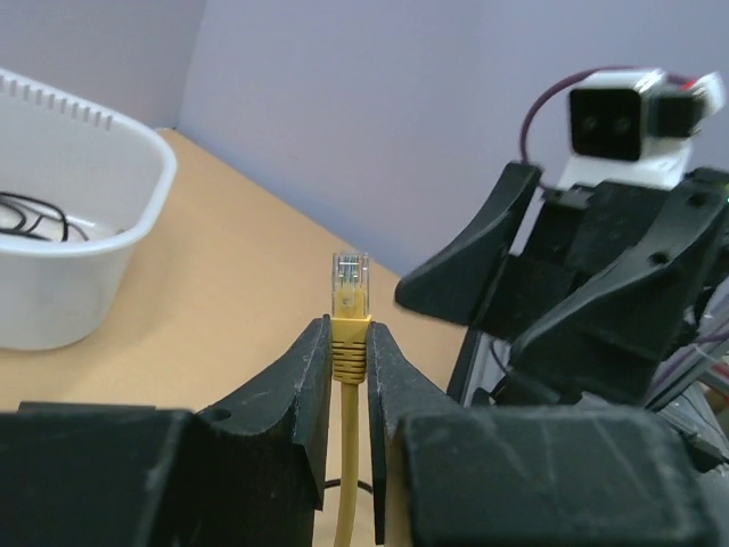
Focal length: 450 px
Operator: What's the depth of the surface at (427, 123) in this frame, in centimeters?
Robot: Close to 74.7 centimeters.
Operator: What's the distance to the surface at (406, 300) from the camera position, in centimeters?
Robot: About 21.1 centimeters.
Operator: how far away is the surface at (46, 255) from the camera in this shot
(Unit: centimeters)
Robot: It's 31.3 centimeters away.
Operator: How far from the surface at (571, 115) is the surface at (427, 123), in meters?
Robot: About 0.526 meters apart.
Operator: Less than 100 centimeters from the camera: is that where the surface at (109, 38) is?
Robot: yes
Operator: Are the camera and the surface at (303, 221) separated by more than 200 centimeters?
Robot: no
